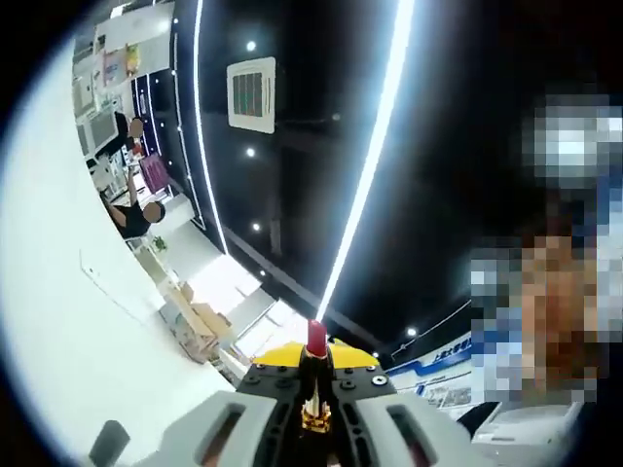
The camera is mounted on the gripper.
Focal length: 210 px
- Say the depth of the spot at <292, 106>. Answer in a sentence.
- The range from the camera to the spot at <292, 106> is 7.0 ft.
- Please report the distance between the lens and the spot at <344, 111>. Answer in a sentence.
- The spot at <344, 111> lies at roughly 6.1 ft from the camera.
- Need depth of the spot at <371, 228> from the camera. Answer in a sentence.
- Relative to the camera, the spot at <371, 228> sits at a depth of 8.7 ft.
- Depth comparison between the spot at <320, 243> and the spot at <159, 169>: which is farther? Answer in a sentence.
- Out of the spot at <320, 243> and the spot at <159, 169>, the one further from the camera is the spot at <320, 243>.
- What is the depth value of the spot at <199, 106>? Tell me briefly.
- The spot at <199, 106> sits 8.9 ft from the camera.
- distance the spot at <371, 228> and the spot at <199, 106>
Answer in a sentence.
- distance from the spot at <371, 228> to the spot at <199, 106> is roughly 12.3 ft
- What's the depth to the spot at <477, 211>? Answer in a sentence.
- The estimated depth of the spot at <477, 211> from the camera is 5.4 ft.
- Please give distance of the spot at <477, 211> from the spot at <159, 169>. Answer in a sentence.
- The spot at <477, 211> and the spot at <159, 169> are 13.4 ft apart.
